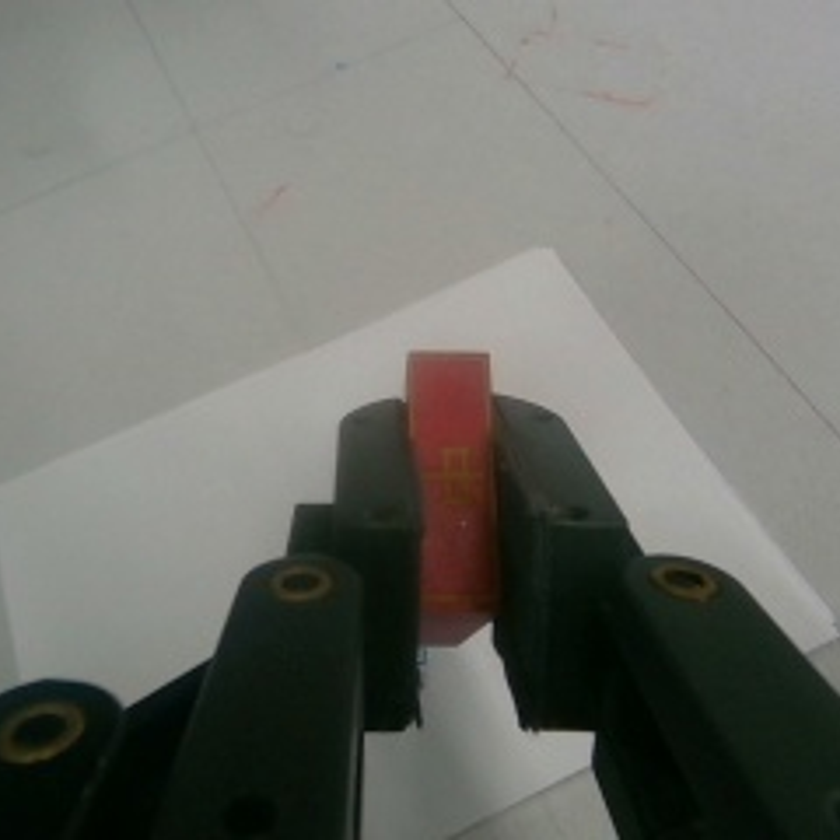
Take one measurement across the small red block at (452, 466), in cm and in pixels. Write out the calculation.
Actual size ≈ 4.0 cm
Opposite edges: (447, 350), (460, 643)
Size in the image = √((460 − 447)² + (643 − 350)²) = 293 px
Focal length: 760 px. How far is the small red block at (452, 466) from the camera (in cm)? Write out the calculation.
Distance from the camera = focal length × actual size ÷ size in the image = 760 × 4.0 ÷ 293 = 10.4 cm
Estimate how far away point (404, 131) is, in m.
0.219
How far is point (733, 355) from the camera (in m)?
0.171
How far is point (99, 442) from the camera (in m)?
0.183
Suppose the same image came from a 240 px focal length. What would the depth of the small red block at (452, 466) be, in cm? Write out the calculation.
Distance from the camera = focal length × actual size ÷ size in the image = 240 × 4.0 ÷ 293 = 3.3 cm
